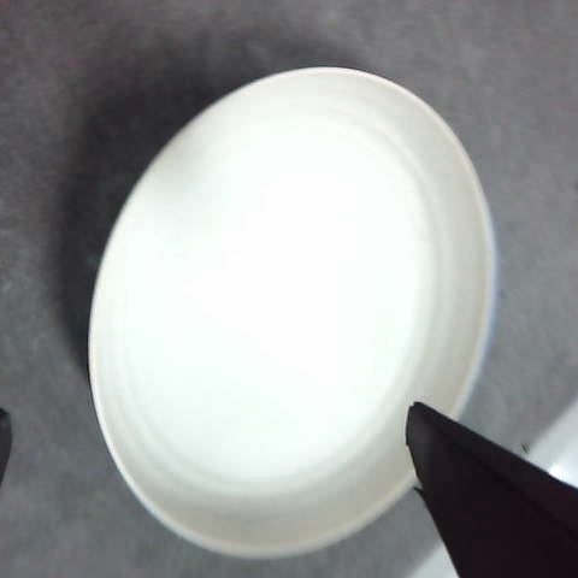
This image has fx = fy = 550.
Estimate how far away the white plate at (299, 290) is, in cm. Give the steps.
Physical size ~ 20.8 cm
Opposite edges: (155, 517), (426, 104)
Size in pixels = sqrt((426 - 155)**2 + (517 - 104)**2) = 494 px
Distance from the camera = focal length * physical size / size in pixels = 550 * 20.8 / 494 = 23.2 cm
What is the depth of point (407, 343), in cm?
28.2
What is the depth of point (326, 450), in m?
0.272
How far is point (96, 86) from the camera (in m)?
0.212
